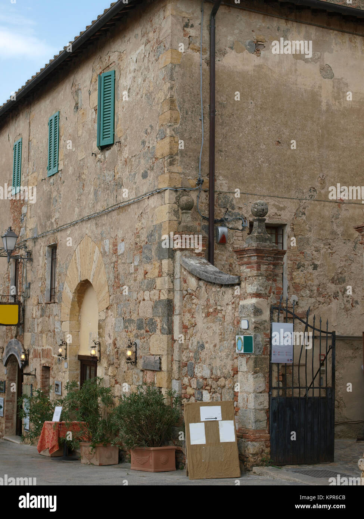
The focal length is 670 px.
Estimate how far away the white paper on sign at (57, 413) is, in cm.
1137.5
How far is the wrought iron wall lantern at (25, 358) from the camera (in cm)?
1551.6
